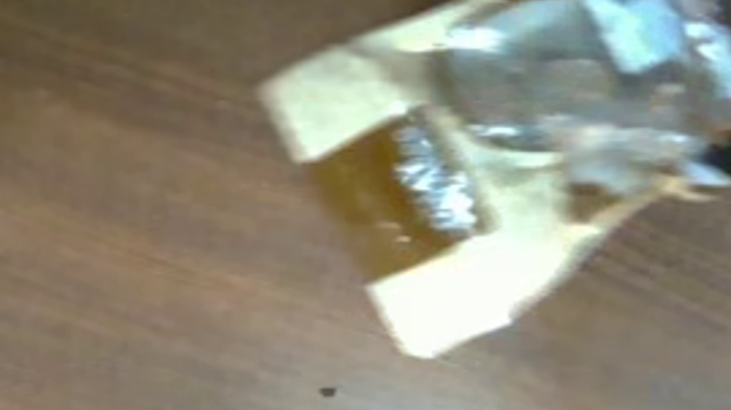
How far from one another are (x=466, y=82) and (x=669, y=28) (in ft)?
0.366

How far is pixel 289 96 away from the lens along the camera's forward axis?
42.8 cm

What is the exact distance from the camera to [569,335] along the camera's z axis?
49.0cm

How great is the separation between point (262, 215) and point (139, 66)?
9.4 cm

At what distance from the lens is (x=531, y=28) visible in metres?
0.433

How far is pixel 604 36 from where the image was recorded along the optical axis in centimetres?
44.0

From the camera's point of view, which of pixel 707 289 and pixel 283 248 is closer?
pixel 283 248

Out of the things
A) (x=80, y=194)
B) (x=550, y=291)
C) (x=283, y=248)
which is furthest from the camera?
(x=550, y=291)

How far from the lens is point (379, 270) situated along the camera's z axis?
0.453 metres

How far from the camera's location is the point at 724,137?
0.463 meters

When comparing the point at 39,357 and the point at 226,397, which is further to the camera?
the point at 226,397

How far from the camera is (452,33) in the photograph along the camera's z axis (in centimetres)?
43.1

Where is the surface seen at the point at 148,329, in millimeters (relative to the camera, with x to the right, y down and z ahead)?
(-107, 61, 429)

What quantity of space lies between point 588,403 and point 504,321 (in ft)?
0.233

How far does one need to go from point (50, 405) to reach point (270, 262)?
12.7cm

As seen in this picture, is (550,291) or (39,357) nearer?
(39,357)

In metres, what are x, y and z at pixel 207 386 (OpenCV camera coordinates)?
(-0.079, 0.090, 0.441)

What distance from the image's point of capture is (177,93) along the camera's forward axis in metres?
0.417

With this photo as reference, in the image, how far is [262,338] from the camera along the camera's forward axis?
0.445m

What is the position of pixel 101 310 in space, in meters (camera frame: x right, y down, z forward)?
(-0.128, 0.051, 0.422)

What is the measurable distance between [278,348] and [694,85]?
0.250 meters

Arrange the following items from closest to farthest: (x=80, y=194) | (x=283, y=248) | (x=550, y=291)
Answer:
(x=80, y=194) → (x=283, y=248) → (x=550, y=291)
